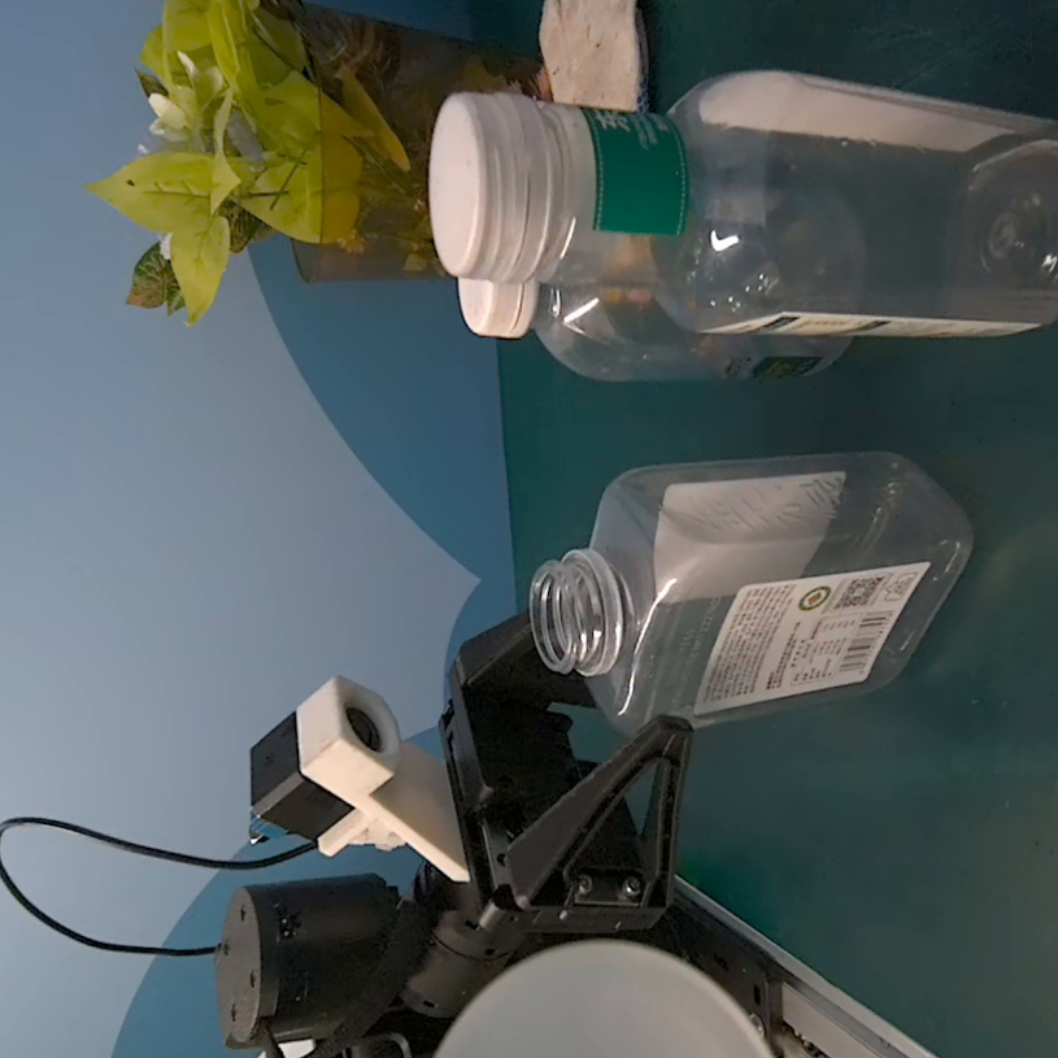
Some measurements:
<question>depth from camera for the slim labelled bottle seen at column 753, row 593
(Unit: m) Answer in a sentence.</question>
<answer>Along the camera's viewing axis, the slim labelled bottle seen at column 753, row 593 is 0.300 m out.</answer>
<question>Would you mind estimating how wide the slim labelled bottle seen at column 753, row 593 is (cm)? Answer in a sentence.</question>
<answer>To fit around the slim labelled bottle seen at column 753, row 593, the fingers should spread 9.5 cm.</answer>
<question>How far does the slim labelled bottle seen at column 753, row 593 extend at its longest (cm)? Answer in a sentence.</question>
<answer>Lengthwise, the slim labelled bottle seen at column 753, row 593 comes in at around 16.6 cm.</answer>
